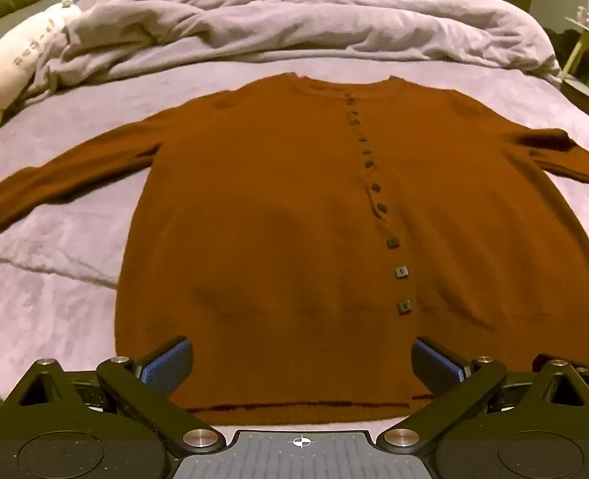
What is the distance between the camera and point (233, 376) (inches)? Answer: 8.7 inches
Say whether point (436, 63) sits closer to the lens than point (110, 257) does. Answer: no
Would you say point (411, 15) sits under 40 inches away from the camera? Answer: yes
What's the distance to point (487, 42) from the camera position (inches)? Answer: 26.5 inches
